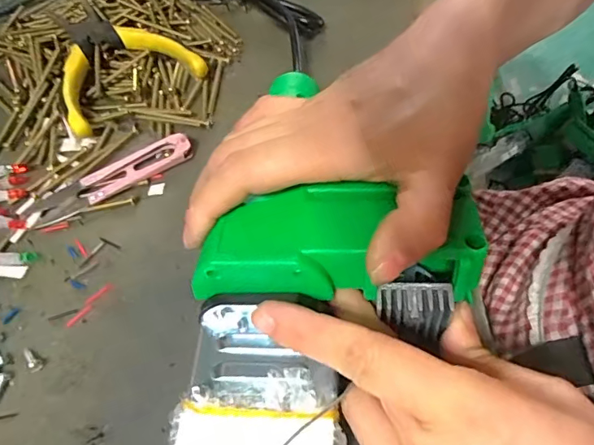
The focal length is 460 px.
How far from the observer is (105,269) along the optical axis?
0.26 m

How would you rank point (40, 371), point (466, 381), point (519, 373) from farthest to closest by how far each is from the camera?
point (40, 371)
point (519, 373)
point (466, 381)

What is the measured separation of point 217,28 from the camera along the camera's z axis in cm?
37.8

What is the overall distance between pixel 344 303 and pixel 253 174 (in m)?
0.07

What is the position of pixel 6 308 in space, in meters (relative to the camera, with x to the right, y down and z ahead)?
(-0.152, 0.045, 0.251)

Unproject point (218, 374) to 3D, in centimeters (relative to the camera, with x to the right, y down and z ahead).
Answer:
(-3.1, 6.1, 18.8)

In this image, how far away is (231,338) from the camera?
19.5 cm

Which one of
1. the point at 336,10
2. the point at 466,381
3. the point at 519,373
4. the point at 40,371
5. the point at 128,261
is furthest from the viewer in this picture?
the point at 336,10

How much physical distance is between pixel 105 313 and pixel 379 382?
0.15 meters

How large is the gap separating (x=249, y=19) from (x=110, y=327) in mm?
276

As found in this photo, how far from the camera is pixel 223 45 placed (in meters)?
0.36

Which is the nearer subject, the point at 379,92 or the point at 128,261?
the point at 379,92

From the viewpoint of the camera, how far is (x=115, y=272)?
0.841 ft

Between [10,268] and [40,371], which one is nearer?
[40,371]

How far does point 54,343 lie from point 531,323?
0.26m

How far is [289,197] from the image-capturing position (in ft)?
0.62

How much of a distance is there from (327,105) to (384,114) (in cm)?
2.8

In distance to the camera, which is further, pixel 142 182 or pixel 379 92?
pixel 142 182

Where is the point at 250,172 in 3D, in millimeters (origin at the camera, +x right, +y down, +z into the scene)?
(-18, -20, 182)

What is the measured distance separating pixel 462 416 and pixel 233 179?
0.12 meters

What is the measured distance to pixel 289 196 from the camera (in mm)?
190

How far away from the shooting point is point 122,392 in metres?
0.22

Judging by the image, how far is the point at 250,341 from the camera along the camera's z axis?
193 millimetres
